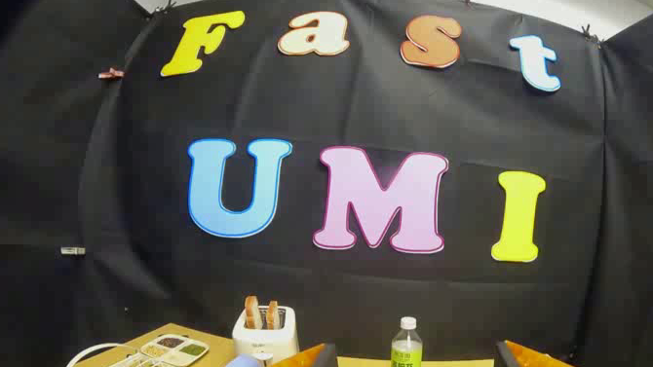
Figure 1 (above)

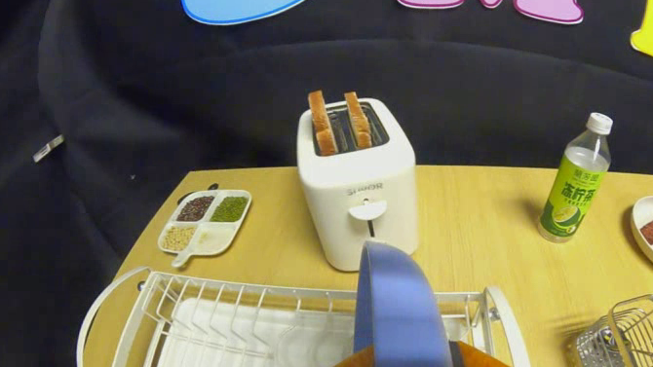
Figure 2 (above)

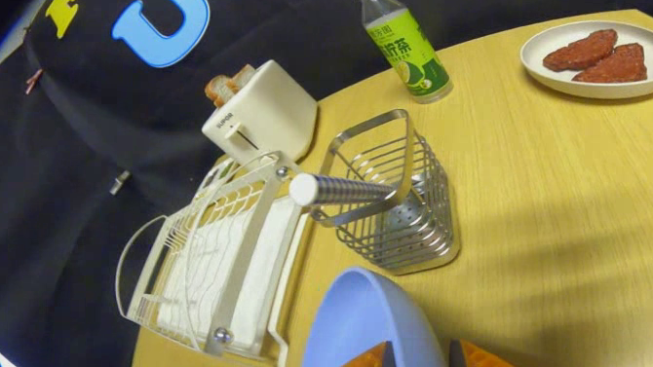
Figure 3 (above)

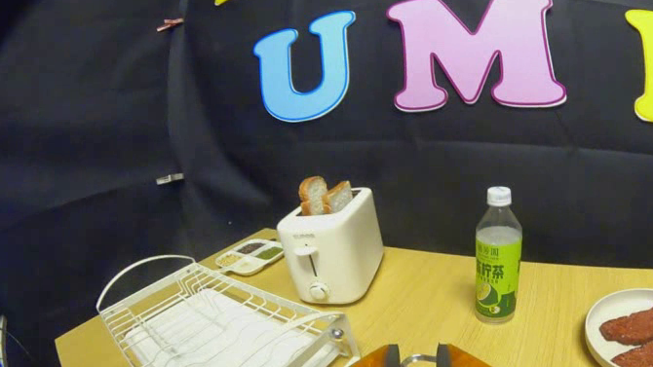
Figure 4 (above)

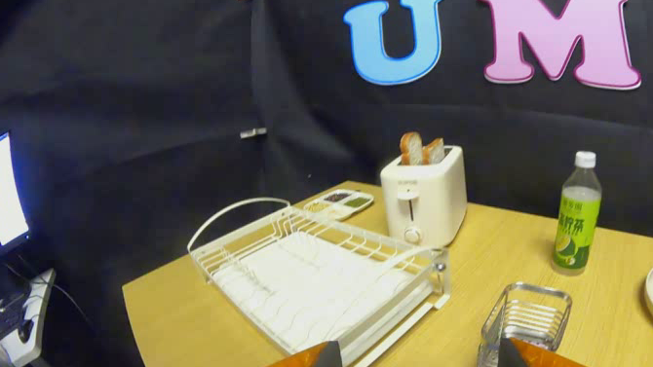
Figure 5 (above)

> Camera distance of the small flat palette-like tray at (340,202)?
~33 inches
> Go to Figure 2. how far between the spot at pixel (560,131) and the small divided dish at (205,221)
~29 inches
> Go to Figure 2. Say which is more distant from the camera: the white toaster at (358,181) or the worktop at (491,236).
the worktop
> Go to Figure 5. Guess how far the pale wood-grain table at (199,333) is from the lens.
~18 inches
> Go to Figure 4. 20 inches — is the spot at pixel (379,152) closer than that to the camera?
no
